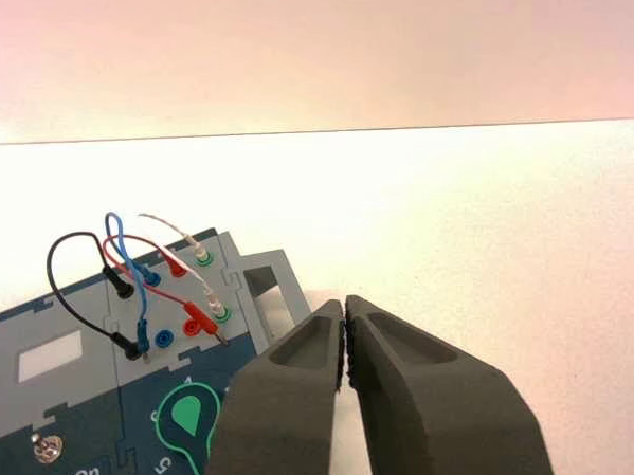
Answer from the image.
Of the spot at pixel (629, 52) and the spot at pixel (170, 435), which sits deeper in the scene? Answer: spot at pixel (629, 52)
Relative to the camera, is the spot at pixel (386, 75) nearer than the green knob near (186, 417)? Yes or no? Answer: no
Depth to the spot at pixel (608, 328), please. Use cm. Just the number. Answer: 34.7
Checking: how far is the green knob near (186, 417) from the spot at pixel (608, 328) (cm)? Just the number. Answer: 31.8
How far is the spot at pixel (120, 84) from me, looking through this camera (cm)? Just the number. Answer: 51.7
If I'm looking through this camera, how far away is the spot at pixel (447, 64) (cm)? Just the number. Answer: 44.6
